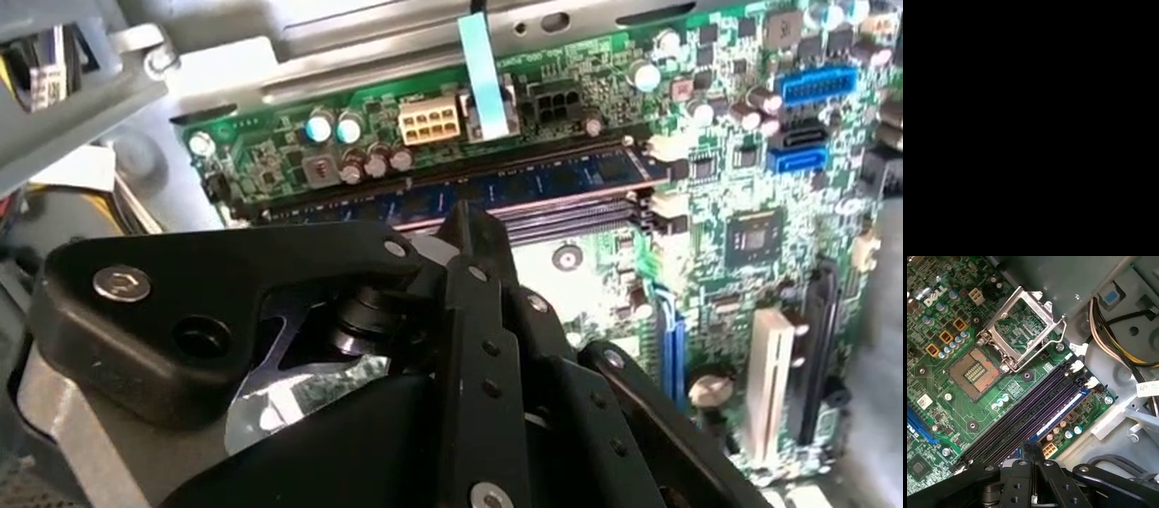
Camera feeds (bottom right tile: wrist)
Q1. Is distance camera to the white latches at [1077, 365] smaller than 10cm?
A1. No.

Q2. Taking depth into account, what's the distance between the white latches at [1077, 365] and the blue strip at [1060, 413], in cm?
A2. Approx. 5cm.

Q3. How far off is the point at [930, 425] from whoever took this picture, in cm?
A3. Approx. 20cm.

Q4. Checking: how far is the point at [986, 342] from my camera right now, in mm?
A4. Approx. 200mm.

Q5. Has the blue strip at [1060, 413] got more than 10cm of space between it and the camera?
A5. Yes.

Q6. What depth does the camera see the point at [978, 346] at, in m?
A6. Approx. 0.20m.

